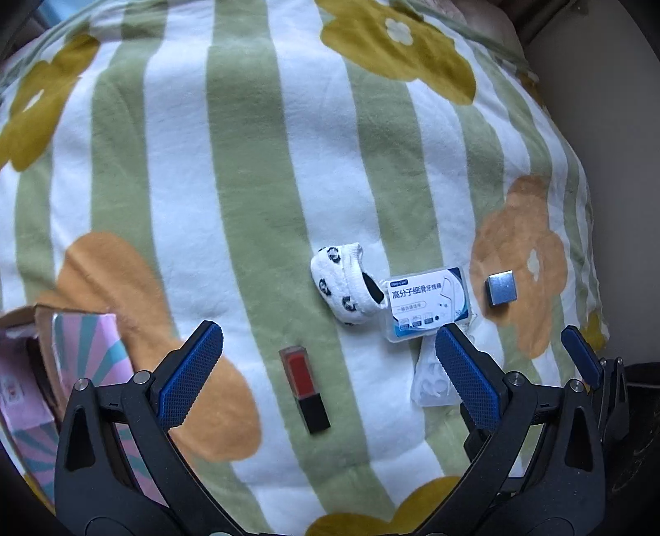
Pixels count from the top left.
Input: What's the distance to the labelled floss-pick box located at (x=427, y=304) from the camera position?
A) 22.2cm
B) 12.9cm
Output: A) 22.2cm
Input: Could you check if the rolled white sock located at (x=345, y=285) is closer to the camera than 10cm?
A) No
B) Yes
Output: A) No
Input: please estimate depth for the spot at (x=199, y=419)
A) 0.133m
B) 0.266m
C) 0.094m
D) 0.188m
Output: D) 0.188m
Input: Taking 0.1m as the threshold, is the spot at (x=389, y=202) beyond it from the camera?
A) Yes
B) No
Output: A) Yes
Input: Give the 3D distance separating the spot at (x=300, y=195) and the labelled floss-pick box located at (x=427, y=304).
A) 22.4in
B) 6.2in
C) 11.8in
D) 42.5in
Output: B) 6.2in
